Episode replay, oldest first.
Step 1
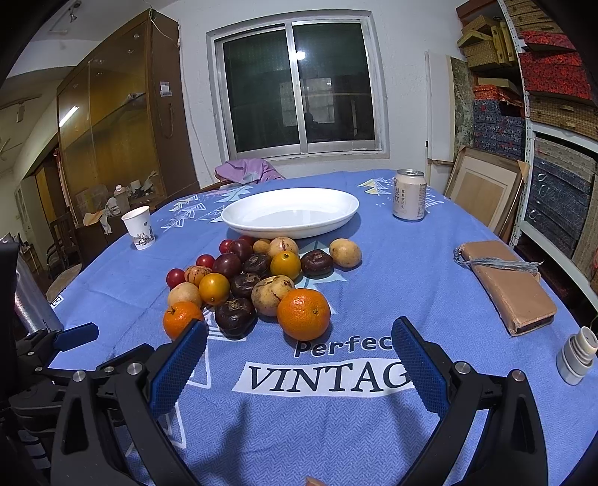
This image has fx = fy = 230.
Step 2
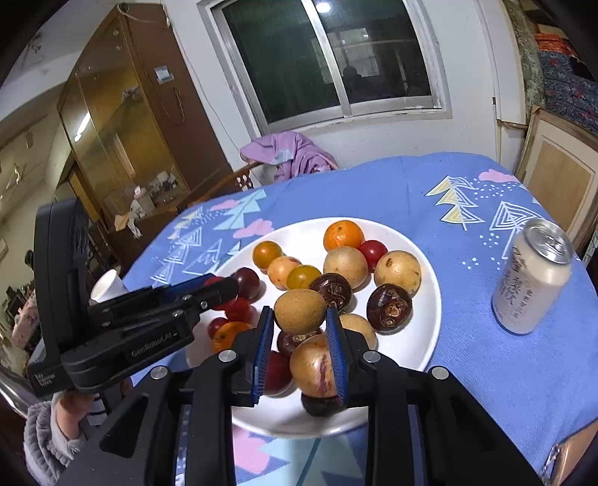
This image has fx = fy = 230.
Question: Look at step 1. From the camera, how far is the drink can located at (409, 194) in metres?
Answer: Its depth is about 0.373 m.

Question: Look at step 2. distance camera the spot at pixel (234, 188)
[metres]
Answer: Somewhere near 1.150 m.

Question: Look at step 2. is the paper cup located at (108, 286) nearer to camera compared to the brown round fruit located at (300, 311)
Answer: no

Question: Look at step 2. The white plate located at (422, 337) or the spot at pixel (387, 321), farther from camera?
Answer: The spot at pixel (387, 321) is the more distant one.

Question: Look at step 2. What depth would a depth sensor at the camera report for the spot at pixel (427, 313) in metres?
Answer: 0.162 m or so.

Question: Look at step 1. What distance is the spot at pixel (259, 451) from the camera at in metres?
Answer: Roughly 0.110 m from the viewpoint.

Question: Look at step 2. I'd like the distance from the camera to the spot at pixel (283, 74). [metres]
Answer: Roughly 1.070 m.

